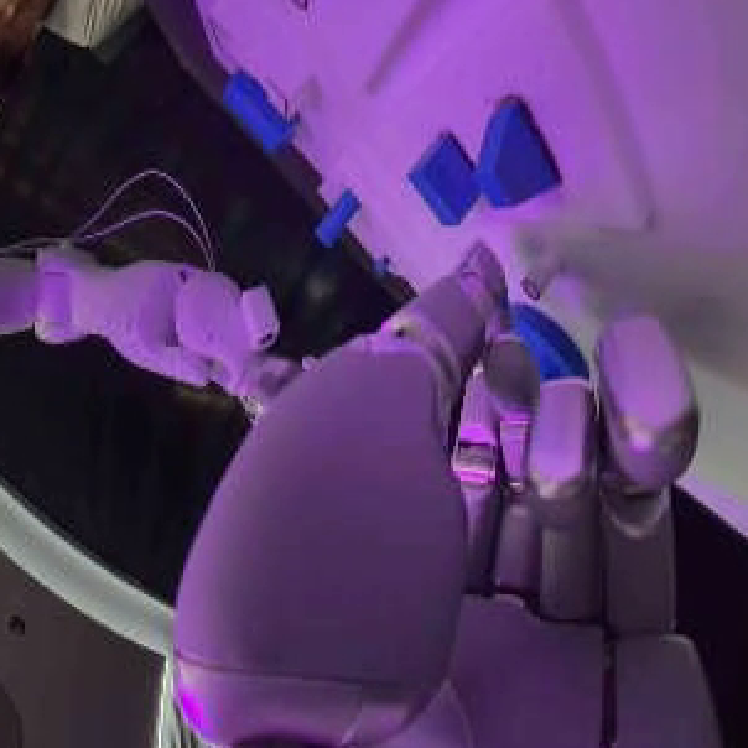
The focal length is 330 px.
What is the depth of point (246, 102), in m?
0.197
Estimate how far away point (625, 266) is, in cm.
8.9
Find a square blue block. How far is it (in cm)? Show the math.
Position in the image: (447, 184)
Edge pixels: (427, 151), (469, 209)
Apparent span = sqrt((469 - 427)**2 + (209 - 151)**2) = 72 px
Real span ~ 2.1 cm
Depth = focal length * real span / apparent span = 330 * 2.1 / 72 = 9.6 cm
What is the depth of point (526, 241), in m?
0.124
